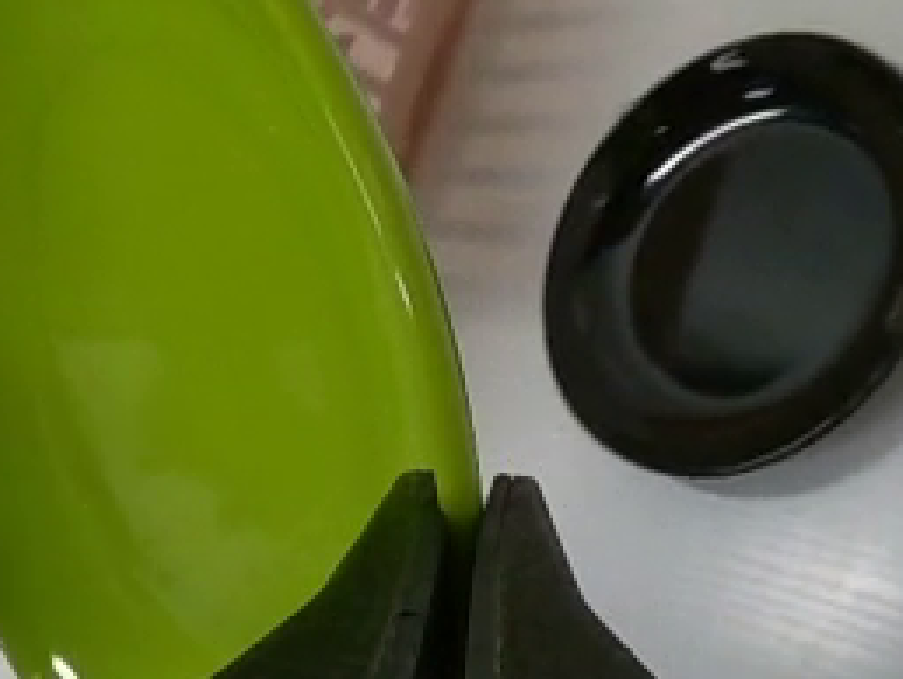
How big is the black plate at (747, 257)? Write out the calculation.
Real size ~ 14.4 cm
Opposite edges: (619, 448), (877, 61)
Size in the image = sqrt((877 - 619)**2 + (448 - 61)**2) = 465 px
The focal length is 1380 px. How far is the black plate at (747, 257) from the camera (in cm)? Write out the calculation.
Distance from the camera = focal length * real size / size in the image = 1380 * 14.4 / 465 = 42.7 cm
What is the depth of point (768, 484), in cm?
41.8
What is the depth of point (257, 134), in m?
0.180
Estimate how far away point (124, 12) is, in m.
0.186
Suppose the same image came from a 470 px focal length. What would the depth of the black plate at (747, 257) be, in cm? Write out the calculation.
Distance from the camera = focal length * real size / size in the image = 470 * 14.4 / 465 = 14.6 cm
